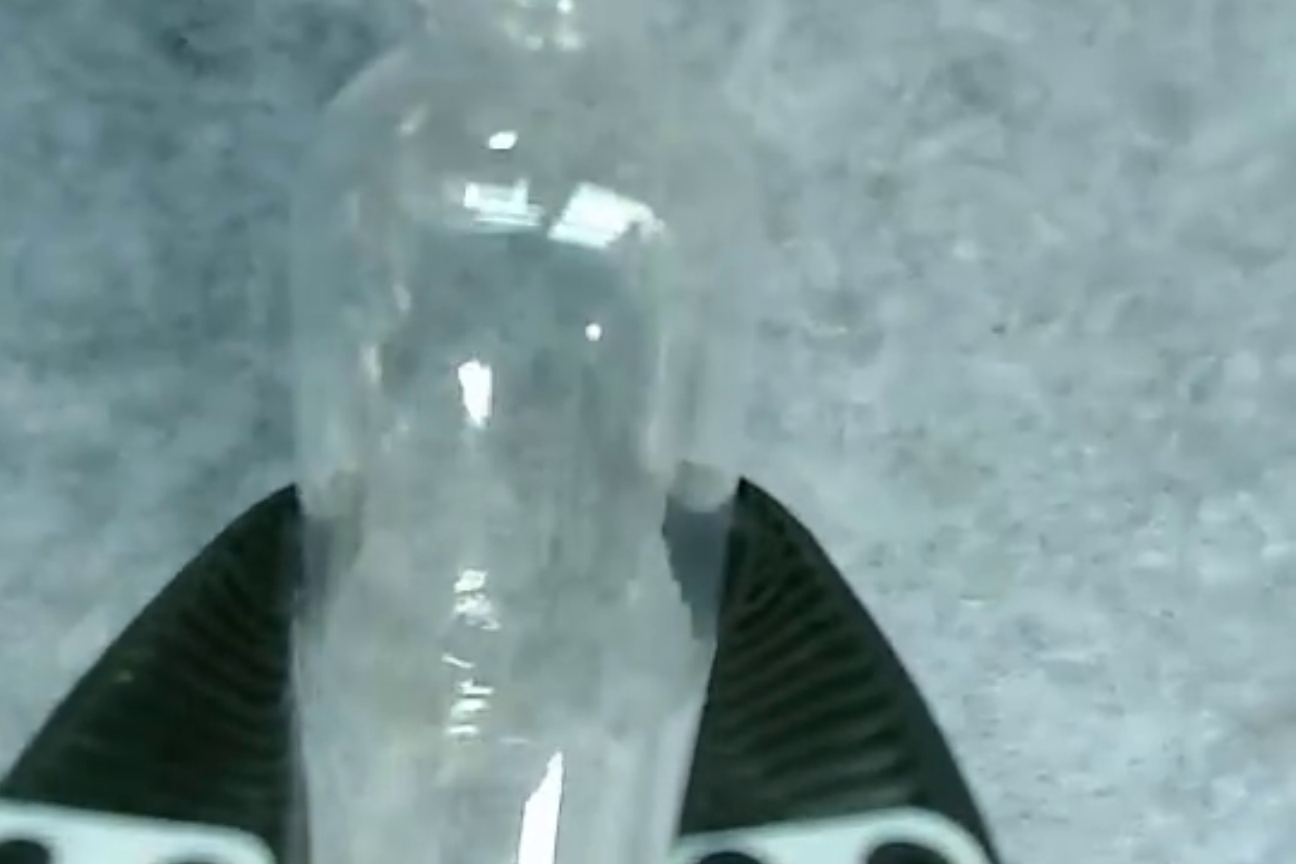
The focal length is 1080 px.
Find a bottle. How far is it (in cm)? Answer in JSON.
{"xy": [514, 229], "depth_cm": 10.9}
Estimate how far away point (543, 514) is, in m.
0.120
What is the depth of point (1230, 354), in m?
0.123
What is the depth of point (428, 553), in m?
0.121
